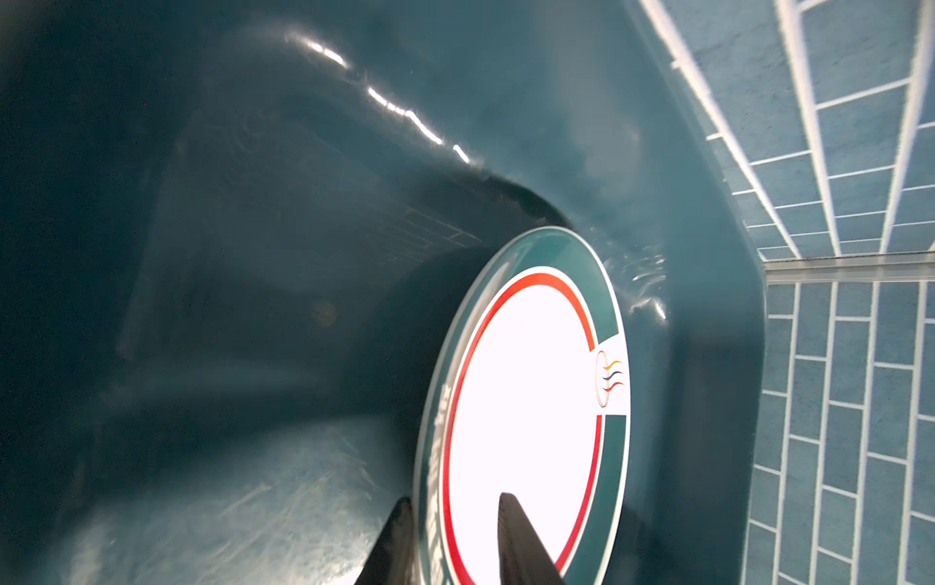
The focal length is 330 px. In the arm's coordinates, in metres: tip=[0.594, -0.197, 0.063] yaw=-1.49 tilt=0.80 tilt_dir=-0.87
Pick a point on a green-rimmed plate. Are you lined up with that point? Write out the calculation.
Green-rimmed plate: at (524, 431)
Spot straight below the gripper: (445, 504)
Error right in the image ≈ 0.079 m
Error up in the image ≈ -0.006 m, ignoring height (the point only appears above the landing spot because of the viewpoint)
Image right, in the arm's axes = (cos(yaw), sin(yaw)) = (cos(-1.49), sin(-1.49)) = (0.081, -0.997)
Image up, in the arm's axes = (-sin(yaw), cos(yaw)) = (0.997, 0.081)
Move = error right × image right + error up × image up = 0.079 × (0.081, -0.997) + (-0.006) × (0.997, 0.081) = (0.000, -0.079) m
New position = tip + move = (0.594, -0.197) + (0.000, -0.079) = (0.594, -0.276) m
Distance to move = √(0.000² + (-0.079)²) = 0.079 m
Lined up (within 0.02 m)? 0.079 ≥ 0.02, so no
